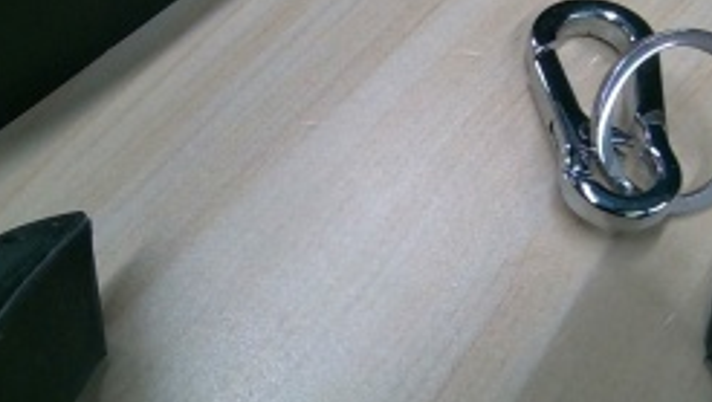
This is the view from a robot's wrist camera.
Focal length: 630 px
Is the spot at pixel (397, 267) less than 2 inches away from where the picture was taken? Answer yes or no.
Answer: No
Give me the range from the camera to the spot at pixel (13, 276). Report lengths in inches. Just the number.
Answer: 2.6
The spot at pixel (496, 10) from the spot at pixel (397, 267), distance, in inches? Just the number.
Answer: 2.3
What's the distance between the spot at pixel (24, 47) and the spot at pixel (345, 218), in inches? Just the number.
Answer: 2.4
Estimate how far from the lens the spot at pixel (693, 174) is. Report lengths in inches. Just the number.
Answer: 4.5
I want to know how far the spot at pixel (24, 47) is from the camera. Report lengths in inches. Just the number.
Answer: 4.1
